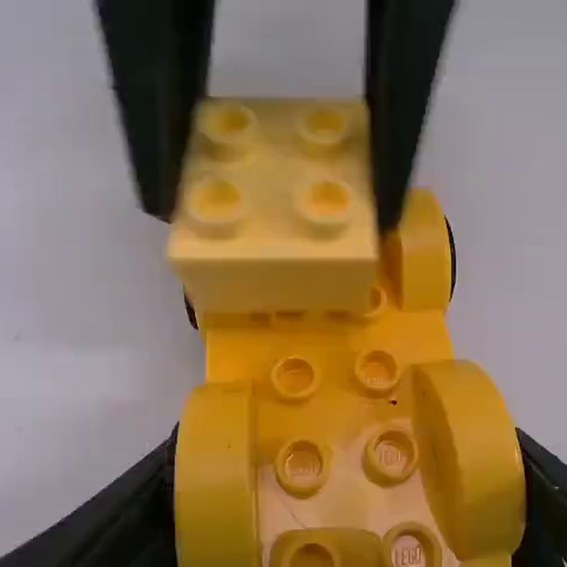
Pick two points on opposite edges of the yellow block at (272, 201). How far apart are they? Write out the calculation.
Real size ≈ 3.9 cm
Edge pixels: (272, 99), (272, 310)
Apparent size = 310 − 99 = 211 px
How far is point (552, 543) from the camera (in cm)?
5.6
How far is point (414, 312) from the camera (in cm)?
9.5
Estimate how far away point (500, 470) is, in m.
0.07
